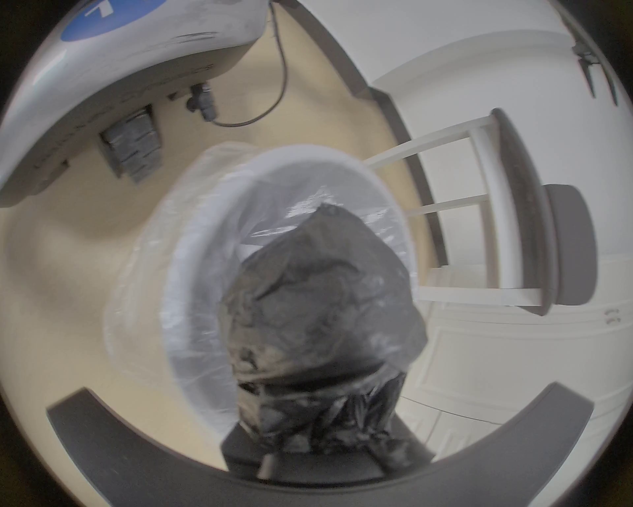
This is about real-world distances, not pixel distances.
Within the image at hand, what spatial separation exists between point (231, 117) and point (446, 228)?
49.44 inches

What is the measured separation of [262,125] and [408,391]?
962 millimetres

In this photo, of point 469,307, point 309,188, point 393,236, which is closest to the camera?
point 309,188

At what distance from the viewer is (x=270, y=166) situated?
0.245ft

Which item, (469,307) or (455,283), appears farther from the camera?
(455,283)

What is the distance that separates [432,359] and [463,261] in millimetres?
811

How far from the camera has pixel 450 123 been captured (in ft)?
1.93

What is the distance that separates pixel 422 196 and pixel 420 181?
0.328ft

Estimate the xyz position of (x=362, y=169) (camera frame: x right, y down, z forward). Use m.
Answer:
(0.038, -0.069, 0.129)

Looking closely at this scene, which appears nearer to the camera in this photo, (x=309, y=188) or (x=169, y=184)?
(x=309, y=188)

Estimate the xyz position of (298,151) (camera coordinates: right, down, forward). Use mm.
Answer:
(-10, -57, 86)

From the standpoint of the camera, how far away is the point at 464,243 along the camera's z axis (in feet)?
3.03

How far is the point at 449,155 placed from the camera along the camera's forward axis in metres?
0.71

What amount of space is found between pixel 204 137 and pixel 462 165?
3.759ft

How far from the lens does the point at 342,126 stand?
52.1 centimetres

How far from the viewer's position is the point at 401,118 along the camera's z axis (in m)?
0.72

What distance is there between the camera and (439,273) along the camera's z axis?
0.90 meters

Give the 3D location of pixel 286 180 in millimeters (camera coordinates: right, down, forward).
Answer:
(-18, -45, 99)

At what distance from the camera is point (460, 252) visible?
3.191ft

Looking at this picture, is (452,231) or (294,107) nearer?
(294,107)

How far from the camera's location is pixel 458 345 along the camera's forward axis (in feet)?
1.72

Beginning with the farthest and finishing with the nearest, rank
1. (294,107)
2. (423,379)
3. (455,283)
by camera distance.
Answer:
(455,283)
(423,379)
(294,107)

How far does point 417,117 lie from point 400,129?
4.88 inches
